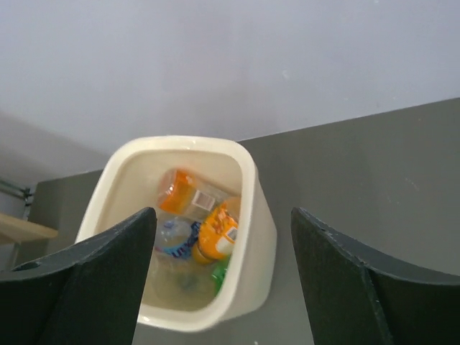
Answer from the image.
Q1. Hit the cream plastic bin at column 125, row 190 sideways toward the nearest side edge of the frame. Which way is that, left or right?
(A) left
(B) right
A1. A

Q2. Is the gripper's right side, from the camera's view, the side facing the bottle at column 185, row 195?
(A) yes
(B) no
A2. B

